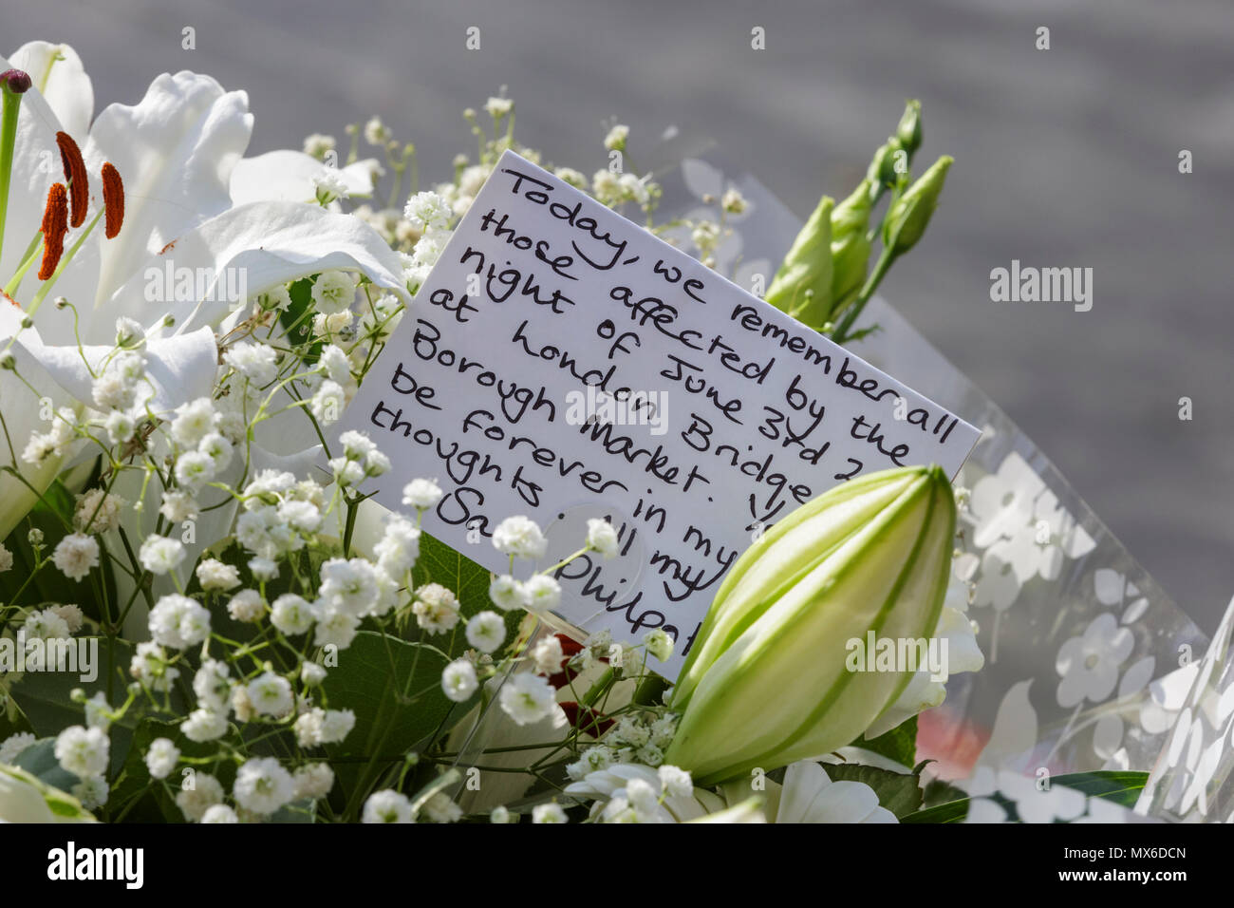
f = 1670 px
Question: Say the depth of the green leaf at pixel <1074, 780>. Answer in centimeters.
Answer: 37.4

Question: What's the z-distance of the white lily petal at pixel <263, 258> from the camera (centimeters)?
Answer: 34.8

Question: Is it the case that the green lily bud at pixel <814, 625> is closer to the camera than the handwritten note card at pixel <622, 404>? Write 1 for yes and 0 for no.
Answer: 1

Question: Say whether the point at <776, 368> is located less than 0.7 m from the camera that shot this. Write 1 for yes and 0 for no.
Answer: 1

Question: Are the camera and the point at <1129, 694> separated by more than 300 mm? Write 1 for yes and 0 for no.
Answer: 1

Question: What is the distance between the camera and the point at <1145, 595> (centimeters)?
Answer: 46.6

